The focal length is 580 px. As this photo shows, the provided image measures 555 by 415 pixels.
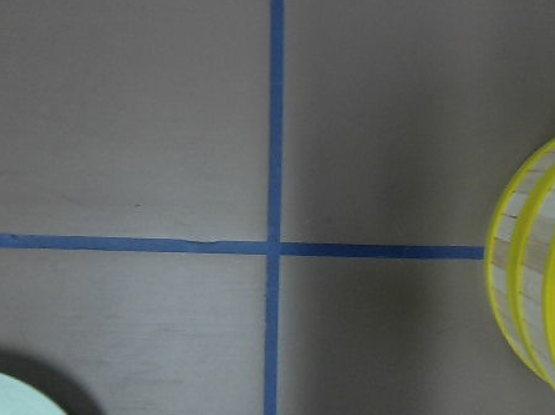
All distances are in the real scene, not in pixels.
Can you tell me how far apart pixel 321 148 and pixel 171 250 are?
0.448 feet

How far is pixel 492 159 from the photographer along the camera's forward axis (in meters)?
0.420

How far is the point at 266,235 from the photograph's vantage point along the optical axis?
0.436 metres

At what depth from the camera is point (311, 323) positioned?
440 millimetres

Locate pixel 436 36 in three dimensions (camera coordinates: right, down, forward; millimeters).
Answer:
(116, -125, 416)

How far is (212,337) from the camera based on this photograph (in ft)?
1.462

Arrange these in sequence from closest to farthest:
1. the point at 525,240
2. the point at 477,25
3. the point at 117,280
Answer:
the point at 525,240, the point at 477,25, the point at 117,280

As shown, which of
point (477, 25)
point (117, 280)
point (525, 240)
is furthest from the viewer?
point (117, 280)

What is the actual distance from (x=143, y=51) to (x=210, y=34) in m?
0.050

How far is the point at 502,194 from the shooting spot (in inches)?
16.61

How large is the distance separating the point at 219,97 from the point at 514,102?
21.8 centimetres

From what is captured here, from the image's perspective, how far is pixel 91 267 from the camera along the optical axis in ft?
1.463

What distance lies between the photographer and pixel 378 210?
429mm

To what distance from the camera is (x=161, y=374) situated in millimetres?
450

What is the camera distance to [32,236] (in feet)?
1.464

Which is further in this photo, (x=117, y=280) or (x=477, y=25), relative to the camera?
(x=117, y=280)

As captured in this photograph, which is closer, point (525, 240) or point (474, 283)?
point (525, 240)

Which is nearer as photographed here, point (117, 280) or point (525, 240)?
point (525, 240)

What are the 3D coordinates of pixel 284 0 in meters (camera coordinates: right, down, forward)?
(0.005, -0.149, 0.420)

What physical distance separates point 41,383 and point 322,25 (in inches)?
13.55

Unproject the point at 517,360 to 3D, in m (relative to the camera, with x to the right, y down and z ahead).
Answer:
(0.187, 0.120, 0.433)

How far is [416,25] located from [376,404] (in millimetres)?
290

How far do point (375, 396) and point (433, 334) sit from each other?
67 millimetres
